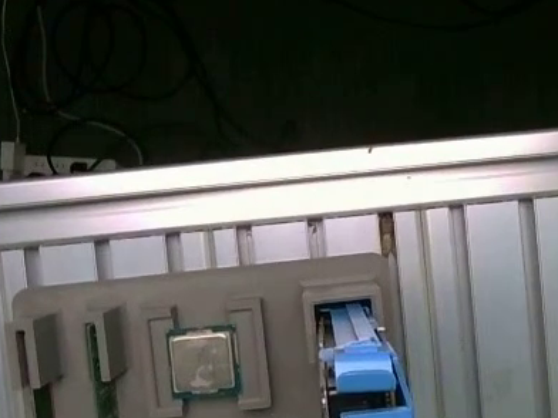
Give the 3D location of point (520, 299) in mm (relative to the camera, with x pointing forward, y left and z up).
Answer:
(305, -137, -51)

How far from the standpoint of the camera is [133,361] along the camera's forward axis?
1.024 feet

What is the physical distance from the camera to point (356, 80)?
1.142 meters

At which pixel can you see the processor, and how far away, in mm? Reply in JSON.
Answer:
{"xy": [202, 363], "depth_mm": 300}

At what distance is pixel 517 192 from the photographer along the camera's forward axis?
0.306 metres

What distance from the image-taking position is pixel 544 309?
0.992ft

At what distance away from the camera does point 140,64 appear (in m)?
1.187

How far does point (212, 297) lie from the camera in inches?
12.23

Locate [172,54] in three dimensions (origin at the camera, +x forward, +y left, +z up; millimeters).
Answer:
(1180, 212, 312)

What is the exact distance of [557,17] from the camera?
3.629 feet

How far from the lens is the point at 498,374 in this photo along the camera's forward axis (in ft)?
1.002

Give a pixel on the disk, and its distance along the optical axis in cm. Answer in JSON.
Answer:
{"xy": [365, 371], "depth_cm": 16.1}

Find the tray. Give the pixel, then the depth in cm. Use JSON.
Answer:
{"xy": [274, 280], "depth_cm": 31.0}

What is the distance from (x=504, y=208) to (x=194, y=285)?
178mm

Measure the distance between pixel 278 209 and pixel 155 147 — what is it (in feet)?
2.969

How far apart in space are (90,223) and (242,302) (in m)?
0.098

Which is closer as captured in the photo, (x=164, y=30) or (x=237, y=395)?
(x=237, y=395)

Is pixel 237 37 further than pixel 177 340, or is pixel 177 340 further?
pixel 237 37

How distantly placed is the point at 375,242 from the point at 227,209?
8.5 centimetres

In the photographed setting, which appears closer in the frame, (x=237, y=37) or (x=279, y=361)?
(x=279, y=361)
